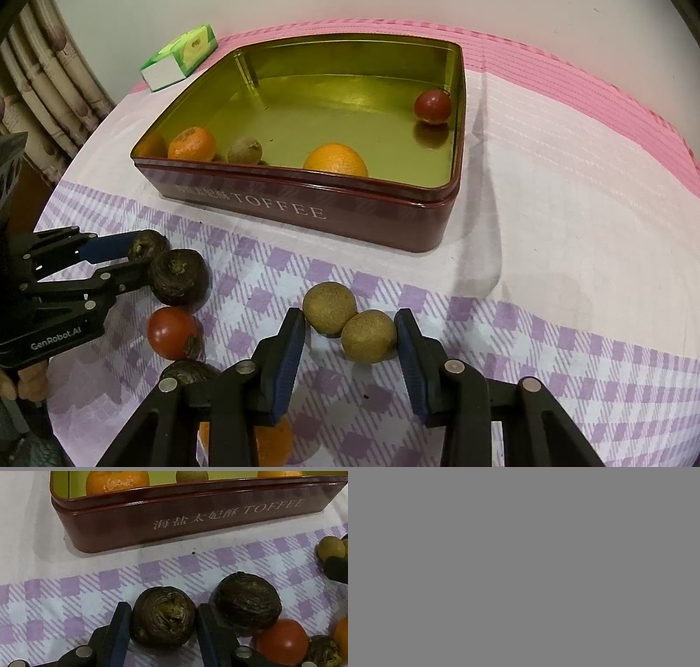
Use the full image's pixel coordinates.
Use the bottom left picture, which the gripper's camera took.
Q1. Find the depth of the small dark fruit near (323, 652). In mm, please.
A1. 100 mm

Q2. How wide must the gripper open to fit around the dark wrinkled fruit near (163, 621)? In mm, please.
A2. 31 mm

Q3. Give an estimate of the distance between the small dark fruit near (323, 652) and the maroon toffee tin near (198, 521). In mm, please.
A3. 115 mm

